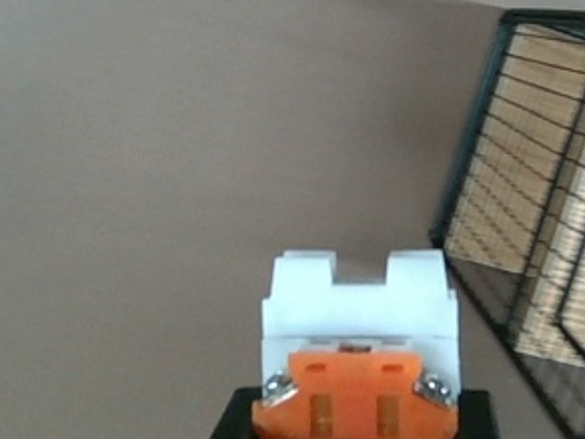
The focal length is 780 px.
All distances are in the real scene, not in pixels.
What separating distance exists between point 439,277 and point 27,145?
1.270 feet

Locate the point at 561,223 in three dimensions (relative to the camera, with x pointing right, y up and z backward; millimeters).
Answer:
(119, -2, -332)

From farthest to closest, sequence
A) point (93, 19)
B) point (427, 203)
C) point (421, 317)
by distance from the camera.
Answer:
point (427, 203) → point (93, 19) → point (421, 317)

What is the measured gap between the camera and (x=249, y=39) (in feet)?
1.536

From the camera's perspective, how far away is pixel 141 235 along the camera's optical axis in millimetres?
500

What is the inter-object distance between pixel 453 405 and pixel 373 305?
0.92 inches

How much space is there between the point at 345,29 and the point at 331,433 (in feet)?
1.181

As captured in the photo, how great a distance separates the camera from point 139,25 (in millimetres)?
465

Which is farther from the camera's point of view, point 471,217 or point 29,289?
point 29,289

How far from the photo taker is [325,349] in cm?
14.2

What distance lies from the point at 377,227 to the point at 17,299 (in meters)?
0.227

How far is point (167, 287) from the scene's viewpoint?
0.510 meters

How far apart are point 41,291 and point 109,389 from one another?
0.077 m

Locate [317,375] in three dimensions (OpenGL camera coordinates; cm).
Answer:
(0.5, -2.8, -14.1)

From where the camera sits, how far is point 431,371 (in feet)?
0.476

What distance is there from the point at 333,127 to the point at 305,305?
342 mm

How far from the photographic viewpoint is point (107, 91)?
476mm

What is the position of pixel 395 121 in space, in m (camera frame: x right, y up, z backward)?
(0.065, 0.062, -0.483)

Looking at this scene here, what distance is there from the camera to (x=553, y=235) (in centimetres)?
34.0

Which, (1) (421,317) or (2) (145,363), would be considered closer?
(1) (421,317)

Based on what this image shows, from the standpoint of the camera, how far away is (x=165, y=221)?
19.60 inches

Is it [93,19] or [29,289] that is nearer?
[93,19]

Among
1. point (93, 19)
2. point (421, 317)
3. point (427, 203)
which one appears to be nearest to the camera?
point (421, 317)
